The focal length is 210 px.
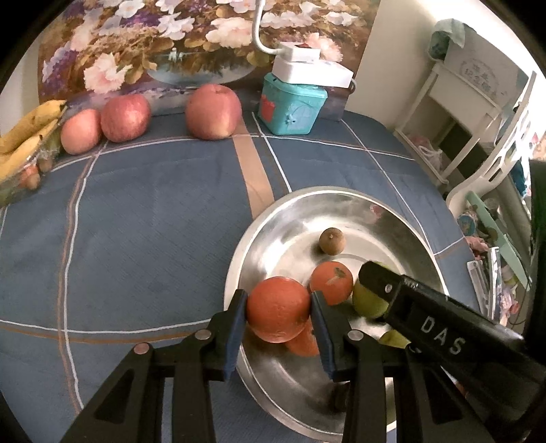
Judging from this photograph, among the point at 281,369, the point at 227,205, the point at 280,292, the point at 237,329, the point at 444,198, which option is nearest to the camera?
the point at 237,329

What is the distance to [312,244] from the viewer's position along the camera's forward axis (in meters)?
0.194

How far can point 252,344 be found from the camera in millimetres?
124

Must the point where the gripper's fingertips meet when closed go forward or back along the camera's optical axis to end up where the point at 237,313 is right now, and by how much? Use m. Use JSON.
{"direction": "back", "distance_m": 0.040}

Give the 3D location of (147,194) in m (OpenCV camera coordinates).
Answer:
(-0.126, -0.045, 0.174)

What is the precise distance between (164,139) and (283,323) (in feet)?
0.833

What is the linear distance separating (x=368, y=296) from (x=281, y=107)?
248 mm

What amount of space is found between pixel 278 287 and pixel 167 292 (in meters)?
0.091

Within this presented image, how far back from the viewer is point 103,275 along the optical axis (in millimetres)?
128

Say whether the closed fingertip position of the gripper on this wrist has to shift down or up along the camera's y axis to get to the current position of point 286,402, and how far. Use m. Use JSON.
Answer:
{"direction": "down", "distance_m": 0.070}

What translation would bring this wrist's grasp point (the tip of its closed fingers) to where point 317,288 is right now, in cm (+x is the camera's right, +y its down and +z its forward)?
(3.1, 0.2, 2.3)

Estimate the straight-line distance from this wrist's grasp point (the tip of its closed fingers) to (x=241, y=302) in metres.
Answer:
0.034

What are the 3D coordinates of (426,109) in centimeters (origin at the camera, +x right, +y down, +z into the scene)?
(44.5, -38.5, 41.1)

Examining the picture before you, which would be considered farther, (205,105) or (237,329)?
(205,105)

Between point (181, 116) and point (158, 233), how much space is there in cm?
21.3

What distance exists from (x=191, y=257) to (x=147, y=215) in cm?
6.1

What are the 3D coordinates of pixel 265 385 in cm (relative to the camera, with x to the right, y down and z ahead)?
(-0.6, 8.8, 10.5)

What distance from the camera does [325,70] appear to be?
0.675 ft

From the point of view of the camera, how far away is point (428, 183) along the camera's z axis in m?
0.358

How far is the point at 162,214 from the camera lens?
0.168m

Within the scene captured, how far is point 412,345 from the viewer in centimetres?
6.4

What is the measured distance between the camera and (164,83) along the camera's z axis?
8.34 inches

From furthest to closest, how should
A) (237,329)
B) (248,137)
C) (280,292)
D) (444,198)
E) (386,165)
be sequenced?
(444,198) > (386,165) > (248,137) > (280,292) > (237,329)

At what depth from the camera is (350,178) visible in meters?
0.263

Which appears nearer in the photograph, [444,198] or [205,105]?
[205,105]

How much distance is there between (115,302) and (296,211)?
0.172 metres

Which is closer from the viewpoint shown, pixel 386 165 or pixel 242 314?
pixel 242 314
